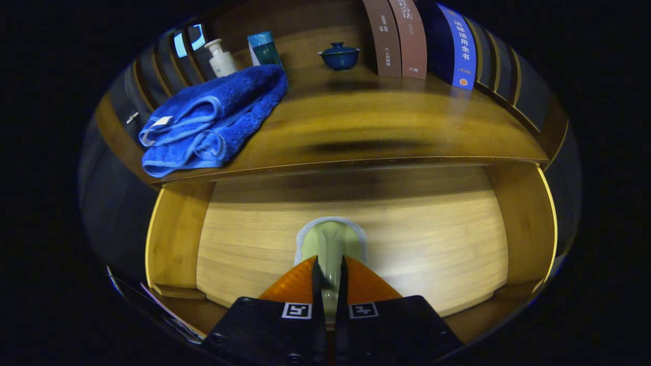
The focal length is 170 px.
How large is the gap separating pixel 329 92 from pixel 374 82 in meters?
0.068

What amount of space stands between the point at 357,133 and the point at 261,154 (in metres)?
0.080

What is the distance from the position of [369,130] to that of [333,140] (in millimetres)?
31

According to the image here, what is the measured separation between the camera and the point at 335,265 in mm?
118

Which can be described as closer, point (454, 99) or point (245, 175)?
point (245, 175)

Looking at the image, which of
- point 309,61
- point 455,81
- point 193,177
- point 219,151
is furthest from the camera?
point 309,61

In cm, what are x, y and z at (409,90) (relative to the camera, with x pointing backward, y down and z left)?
(-16.9, -13.4, -10.3)

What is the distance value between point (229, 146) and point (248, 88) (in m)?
0.073

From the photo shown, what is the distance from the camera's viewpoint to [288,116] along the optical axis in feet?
0.547

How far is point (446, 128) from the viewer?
12.0cm

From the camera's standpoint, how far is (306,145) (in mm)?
132

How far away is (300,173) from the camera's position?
12.4 centimetres

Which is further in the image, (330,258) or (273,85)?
(273,85)

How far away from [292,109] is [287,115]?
0.049 feet

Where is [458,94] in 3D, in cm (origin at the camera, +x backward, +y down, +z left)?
(-15.8, -15.0, -18.6)

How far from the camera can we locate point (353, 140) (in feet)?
0.418

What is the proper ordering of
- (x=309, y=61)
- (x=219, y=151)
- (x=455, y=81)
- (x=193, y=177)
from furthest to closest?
(x=309, y=61), (x=455, y=81), (x=193, y=177), (x=219, y=151)

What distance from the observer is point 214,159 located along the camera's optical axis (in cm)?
12.5

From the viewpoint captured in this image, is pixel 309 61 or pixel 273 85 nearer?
pixel 273 85

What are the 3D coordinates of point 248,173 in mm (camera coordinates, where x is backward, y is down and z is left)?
(-128, -9, 61)

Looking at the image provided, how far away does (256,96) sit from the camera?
15.4 centimetres

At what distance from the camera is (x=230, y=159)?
0.454 feet

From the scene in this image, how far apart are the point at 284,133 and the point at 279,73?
0.129 metres
